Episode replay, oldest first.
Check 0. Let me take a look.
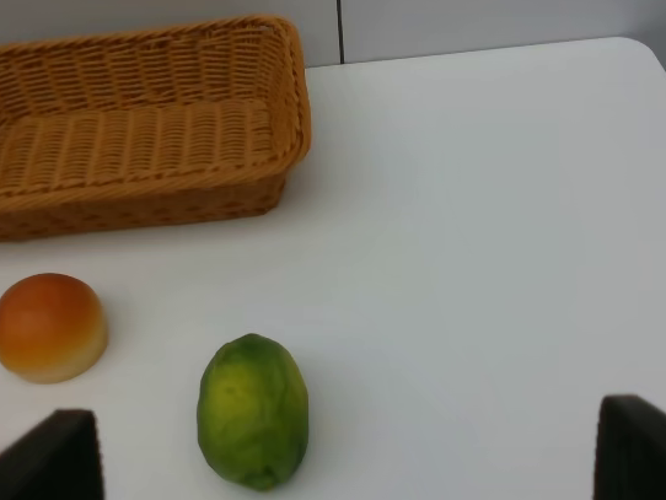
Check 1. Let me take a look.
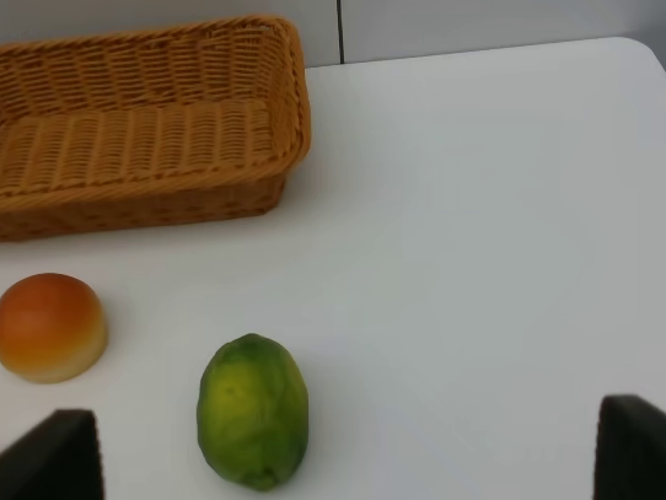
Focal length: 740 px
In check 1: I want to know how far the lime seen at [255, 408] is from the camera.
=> Seen from the camera, the lime seen at [255, 408] lies at a depth of 368mm.
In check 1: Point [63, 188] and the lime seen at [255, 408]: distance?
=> Going straight from point [63, 188] to the lime seen at [255, 408] covers 216mm.
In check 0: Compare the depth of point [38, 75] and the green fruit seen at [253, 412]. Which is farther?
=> As for point [38, 75] and the green fruit seen at [253, 412], the farther away is point [38, 75].
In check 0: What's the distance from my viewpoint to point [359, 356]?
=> Measured from the camera, point [359, 356] is 455mm away.
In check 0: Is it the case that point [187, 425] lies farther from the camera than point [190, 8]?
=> No.
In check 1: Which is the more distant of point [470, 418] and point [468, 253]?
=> Checking point [470, 418] against point [468, 253], the farther from the camera turns out to be point [468, 253].
